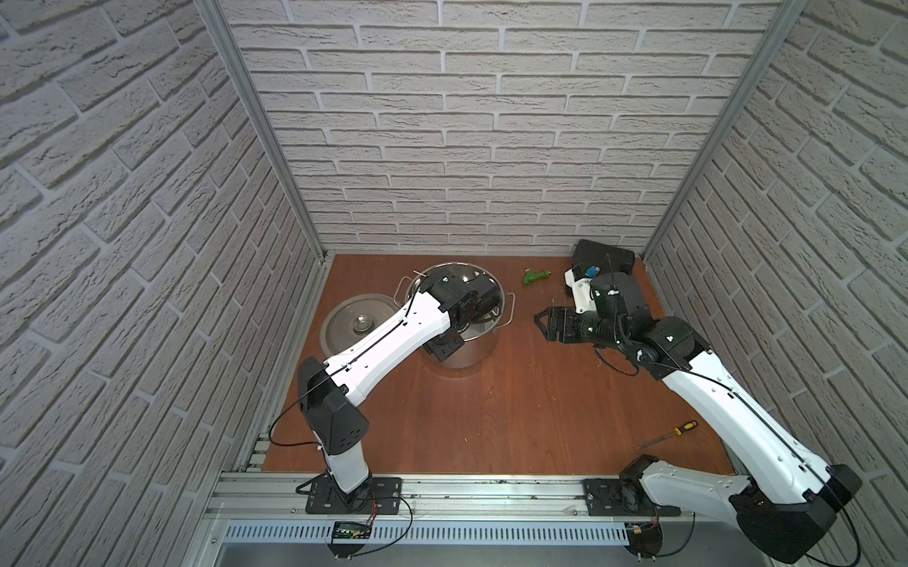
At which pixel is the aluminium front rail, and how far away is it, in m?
(431, 499), 0.772 m
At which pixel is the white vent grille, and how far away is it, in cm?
(318, 533), 71.4 cm
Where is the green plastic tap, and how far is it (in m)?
(529, 276), 1.155 m
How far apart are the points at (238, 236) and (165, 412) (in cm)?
40.1
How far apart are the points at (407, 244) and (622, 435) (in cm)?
89.0
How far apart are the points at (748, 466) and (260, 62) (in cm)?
117.9
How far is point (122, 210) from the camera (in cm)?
53.5
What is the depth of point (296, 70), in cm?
80.8
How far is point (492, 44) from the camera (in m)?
0.767
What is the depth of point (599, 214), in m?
1.140
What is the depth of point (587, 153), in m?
0.977
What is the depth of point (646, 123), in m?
0.906
